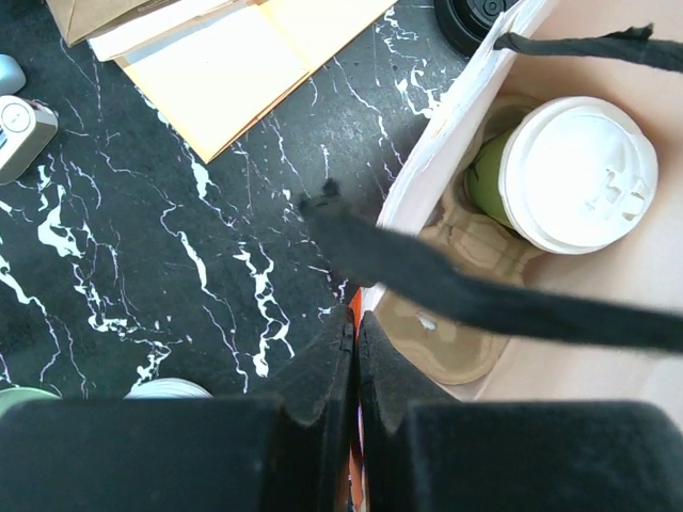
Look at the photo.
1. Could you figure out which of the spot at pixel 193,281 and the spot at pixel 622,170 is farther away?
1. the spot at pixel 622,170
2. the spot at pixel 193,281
2
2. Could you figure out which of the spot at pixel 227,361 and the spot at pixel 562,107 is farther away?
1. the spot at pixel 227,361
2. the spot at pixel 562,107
1
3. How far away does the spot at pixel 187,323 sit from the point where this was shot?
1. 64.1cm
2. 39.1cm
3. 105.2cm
2
